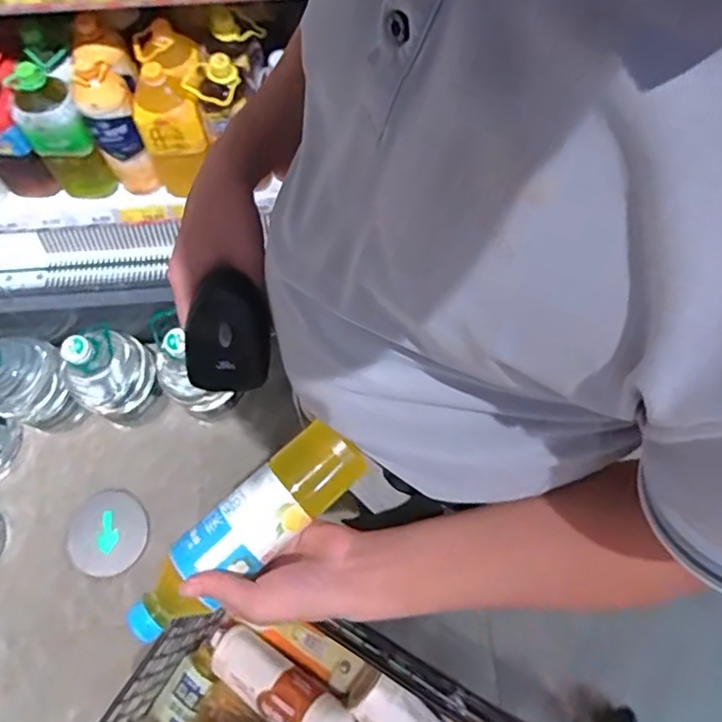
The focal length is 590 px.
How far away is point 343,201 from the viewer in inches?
11.85

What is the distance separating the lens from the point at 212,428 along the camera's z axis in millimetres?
1571

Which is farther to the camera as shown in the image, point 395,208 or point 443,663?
point 443,663

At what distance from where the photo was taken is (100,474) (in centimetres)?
144.2

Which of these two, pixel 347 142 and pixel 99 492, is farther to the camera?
pixel 99 492

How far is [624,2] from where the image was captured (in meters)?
0.138

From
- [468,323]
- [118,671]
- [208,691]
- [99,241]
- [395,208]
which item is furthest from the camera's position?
[118,671]

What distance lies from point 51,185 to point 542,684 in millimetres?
1529

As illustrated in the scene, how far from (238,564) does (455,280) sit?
334 mm

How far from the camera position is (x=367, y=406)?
37.7 centimetres

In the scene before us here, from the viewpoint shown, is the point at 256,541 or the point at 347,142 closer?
the point at 347,142

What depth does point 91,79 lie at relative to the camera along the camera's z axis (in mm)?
909

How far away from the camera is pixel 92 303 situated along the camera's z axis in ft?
4.183

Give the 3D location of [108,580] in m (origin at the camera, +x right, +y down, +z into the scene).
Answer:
(-0.572, 0.489, 1.371)

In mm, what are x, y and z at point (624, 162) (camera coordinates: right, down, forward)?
(72, -55, 159)

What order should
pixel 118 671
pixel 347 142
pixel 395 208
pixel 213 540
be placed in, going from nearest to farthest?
pixel 395 208
pixel 347 142
pixel 213 540
pixel 118 671

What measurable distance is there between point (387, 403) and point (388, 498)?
180 mm

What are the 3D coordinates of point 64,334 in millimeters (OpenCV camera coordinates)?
(-684, -65, 1331)

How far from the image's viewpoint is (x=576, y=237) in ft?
0.589

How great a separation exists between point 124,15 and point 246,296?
903mm

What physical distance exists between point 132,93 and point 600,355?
100.2 centimetres

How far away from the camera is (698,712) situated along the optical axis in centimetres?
155.1

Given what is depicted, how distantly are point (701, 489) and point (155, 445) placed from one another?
1.410 meters
